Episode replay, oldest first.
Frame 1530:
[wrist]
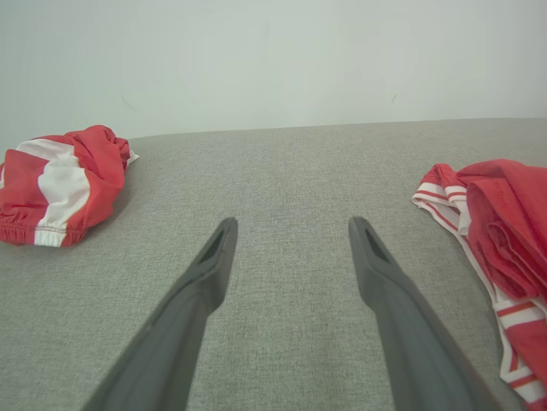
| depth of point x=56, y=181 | 24.9 centimeters |
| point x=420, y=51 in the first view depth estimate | 54.5 centimeters |
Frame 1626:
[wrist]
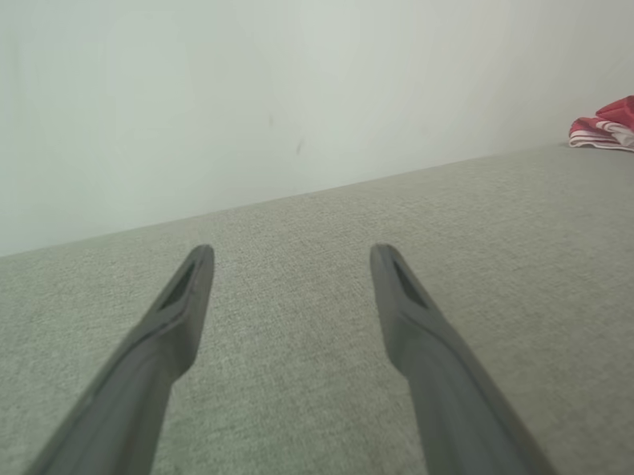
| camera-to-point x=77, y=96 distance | 36.3 centimeters |
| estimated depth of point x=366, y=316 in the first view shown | 17.4 centimeters |
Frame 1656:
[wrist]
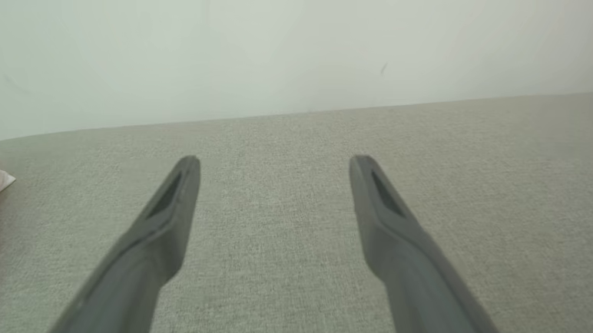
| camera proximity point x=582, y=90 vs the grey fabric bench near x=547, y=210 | the grey fabric bench near x=547, y=210 |
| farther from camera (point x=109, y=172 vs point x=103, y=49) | point x=103, y=49 |
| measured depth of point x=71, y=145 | 38.1 centimeters |
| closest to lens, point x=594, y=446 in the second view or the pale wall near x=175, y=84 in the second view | point x=594, y=446 in the second view |
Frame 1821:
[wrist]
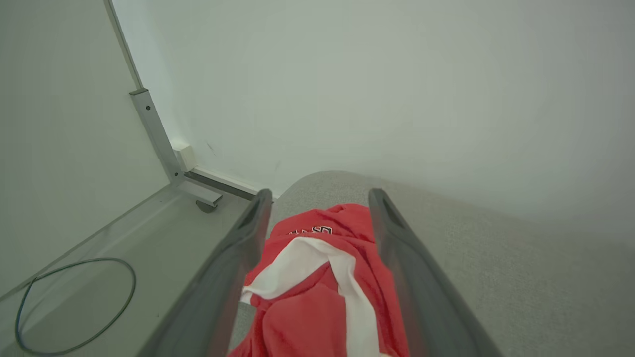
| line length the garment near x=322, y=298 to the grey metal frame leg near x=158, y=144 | 72.8 centimeters |
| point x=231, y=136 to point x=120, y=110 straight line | 27.5 centimeters |
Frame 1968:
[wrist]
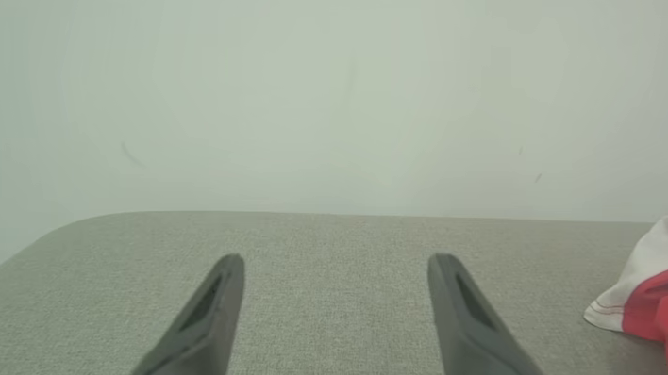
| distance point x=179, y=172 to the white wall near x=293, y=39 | 24.6 centimeters |
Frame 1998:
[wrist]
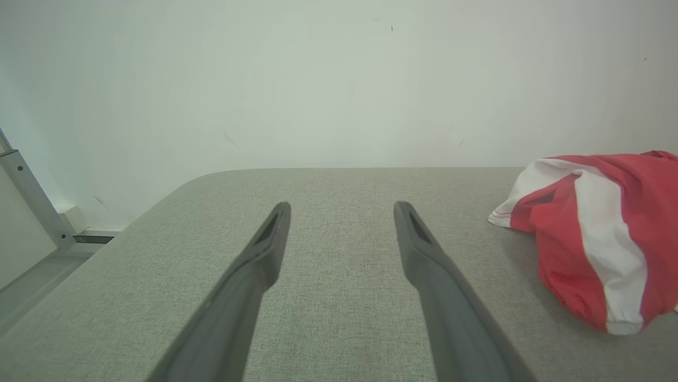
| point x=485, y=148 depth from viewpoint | 62.7 centimeters |
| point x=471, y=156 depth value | 63.9 centimeters |
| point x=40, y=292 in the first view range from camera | 21.6 centimeters |
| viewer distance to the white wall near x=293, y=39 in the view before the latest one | 61.2 centimeters |
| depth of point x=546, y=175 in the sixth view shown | 26.4 centimeters |
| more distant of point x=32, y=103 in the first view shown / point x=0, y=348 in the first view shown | point x=32, y=103 in the first view shown |
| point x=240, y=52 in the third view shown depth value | 56.2 centimeters |
